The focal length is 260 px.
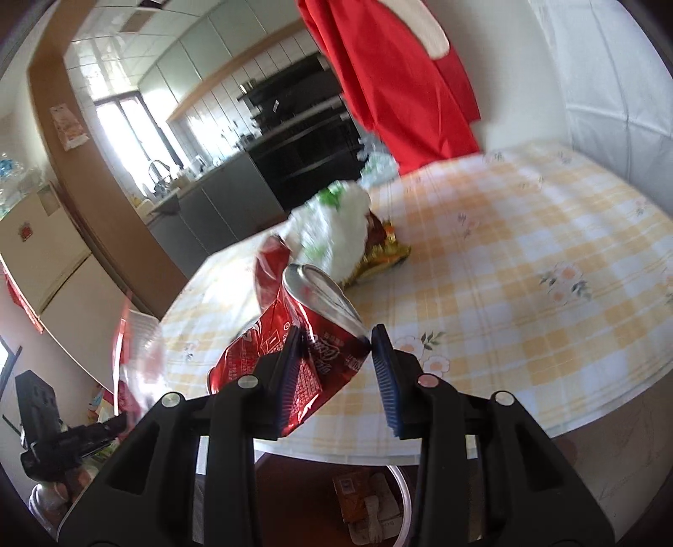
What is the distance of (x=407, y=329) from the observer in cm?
27.7

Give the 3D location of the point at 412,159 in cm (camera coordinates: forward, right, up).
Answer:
(58.7, 18.9, 27.5)

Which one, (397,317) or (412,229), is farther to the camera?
(412,229)

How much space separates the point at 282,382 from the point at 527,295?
0.877ft

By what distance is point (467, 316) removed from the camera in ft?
0.816

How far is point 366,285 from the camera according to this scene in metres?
0.367

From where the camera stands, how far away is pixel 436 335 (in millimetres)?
252

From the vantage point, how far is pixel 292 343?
10.1 cm

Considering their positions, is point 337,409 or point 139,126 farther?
point 139,126

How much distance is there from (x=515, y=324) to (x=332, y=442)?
0.214 m

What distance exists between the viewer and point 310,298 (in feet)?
0.388

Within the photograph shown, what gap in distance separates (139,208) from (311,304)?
186.5cm

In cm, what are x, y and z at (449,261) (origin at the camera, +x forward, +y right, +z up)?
(32.3, 15.0, 1.1)

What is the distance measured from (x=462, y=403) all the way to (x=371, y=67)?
617 millimetres

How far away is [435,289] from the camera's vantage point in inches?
11.85

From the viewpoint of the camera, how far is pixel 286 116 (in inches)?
77.99

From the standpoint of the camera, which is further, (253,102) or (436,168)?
(253,102)

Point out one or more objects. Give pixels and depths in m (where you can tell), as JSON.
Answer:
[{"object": "package", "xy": [134, 349]}, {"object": "crushed red can", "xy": [325, 324], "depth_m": 0.111}, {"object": "white-and-green plastic bag", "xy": [336, 222], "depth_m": 0.247}, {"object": "gold wrapper", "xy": [382, 254], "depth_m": 0.377}, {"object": "bin", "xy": [319, 475]}]
